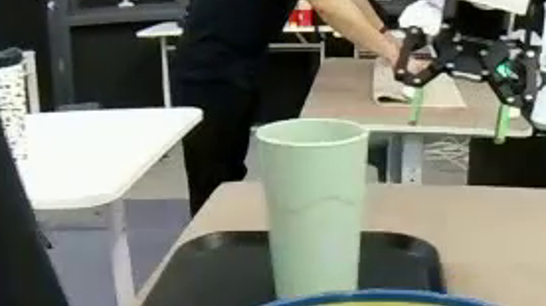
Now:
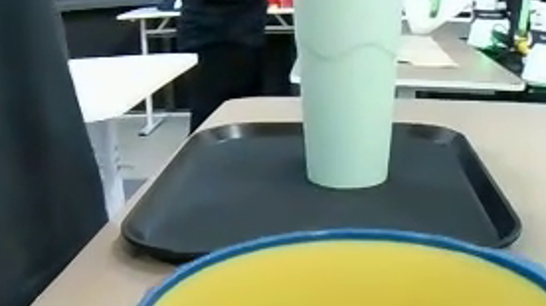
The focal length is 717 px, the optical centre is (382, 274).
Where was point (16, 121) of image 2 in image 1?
out of view
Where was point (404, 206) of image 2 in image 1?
out of view
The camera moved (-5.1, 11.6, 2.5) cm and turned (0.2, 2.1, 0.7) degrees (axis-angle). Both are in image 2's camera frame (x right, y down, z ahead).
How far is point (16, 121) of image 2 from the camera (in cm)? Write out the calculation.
Match in image 1: out of view, so can't triangulate
Depth by eye: about 37.8 cm
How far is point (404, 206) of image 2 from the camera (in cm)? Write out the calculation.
Match in image 1: out of view, so can't triangulate
Depth by eye: about 52.2 cm
